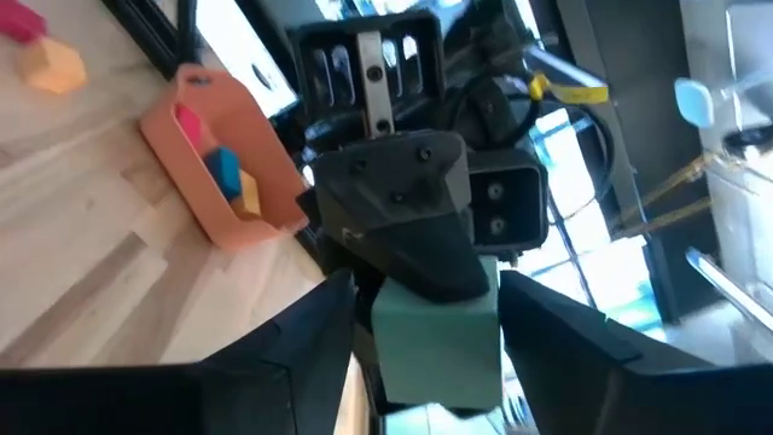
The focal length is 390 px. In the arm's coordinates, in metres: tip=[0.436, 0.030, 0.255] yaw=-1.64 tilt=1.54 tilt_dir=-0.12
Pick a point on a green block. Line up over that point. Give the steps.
Green block: at (439, 340)
Going straight down, the gripper lands at: (432, 286)
Error right in the picture ≈ 0.006 m
Error up in the picture ≈ -0.014 m
Picture right, in the arm's axes = (cos(yaw), sin(yaw)) = (cos(-1.64), sin(-1.64)) = (-0.069, -0.998)
Picture up, in the arm's axes = (-sin(yaw), cos(yaw)) = (0.998, -0.069)
Move = error right · picture right + error up · picture up = 0.006 · (-0.069, -0.998) + (-0.014) · (0.998, -0.069) = (-0.014, -0.005) m
New position = tip + move = (0.436, 0.030) + (-0.014, -0.005) = (0.422, 0.025) m
Distance to move = √((-0.014)² + (-0.005)²) = 0.015 m
Lined up to begin with (within 0.02 m)? 0.015 < 0.02, so yes
